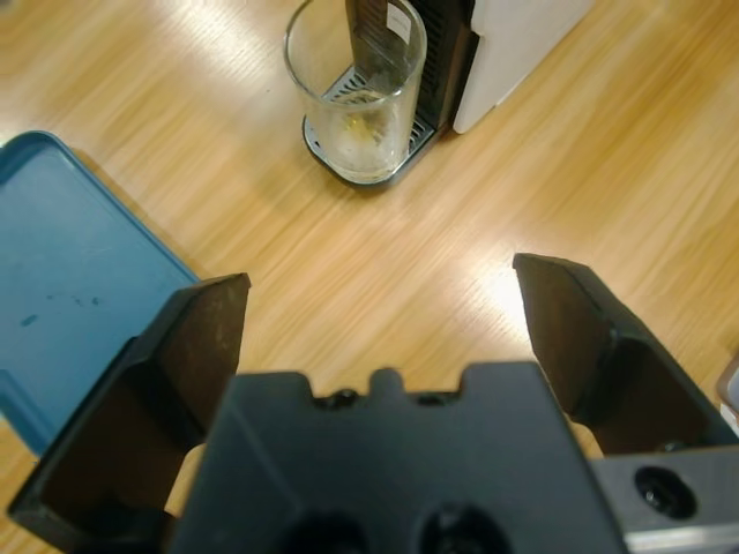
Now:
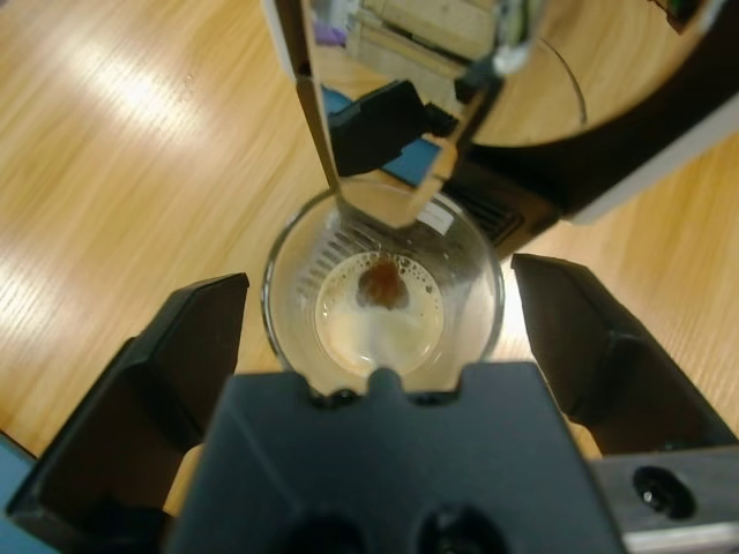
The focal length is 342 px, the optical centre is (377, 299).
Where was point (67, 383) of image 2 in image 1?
[143, 152]
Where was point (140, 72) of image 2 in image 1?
out of view
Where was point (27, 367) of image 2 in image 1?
[117, 136]
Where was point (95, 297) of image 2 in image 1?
[174, 100]
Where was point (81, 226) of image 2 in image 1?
[174, 52]
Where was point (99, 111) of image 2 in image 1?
out of view
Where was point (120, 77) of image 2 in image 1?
out of view
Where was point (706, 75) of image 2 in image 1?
out of view
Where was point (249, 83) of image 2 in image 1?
out of view
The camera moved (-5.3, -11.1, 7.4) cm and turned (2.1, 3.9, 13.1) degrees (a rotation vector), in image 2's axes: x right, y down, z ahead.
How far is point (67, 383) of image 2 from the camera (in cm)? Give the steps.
Match in image 1: (143, 152)
Lens distortion: small
With the camera's turn undone = (143, 152) rotated by (-2.1, -3.9, -13.1) degrees = (83, 221)
Shift in y = 221 - 383 = -162 px
Pixels from centre = 221 - 299 = -78 px
Depth = (focal length * move down - pixels from centre * move ahead) / shift = (342 * (-11.1) - (-78) * 7.4) / (-162) = (-3796.2 - (-577.2)) / (-162) = -3219 / (-162) = 19.9 cm
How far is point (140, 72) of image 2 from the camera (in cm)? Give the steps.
Match in image 1: out of view, so can't triangulate
Depth: about 23.1 cm
